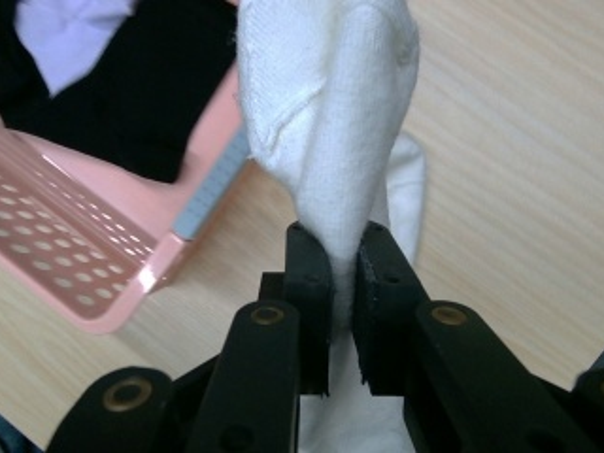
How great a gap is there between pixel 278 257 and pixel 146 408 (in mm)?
213

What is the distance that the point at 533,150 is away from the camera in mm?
252

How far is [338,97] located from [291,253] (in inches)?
1.36

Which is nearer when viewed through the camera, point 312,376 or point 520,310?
point 312,376

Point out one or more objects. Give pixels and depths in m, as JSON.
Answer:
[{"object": "white sock", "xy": [327, 114], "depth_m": 0.085}]

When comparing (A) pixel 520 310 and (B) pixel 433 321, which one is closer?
(B) pixel 433 321

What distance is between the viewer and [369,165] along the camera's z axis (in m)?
0.088

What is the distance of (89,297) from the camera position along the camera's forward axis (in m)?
0.209

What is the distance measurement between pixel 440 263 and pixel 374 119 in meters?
0.194

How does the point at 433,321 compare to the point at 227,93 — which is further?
the point at 227,93

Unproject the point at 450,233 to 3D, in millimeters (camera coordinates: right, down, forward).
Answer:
(93, 4, 257)

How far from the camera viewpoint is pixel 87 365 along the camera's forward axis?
0.281 meters

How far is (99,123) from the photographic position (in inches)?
10.15

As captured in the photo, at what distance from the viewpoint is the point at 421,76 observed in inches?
10.15

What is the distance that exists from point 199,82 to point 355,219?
0.686ft

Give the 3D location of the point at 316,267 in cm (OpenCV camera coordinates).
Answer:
(0.3, 0.8, 8.5)

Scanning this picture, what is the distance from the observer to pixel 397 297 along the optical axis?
77mm

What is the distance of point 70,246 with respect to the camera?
0.794 ft
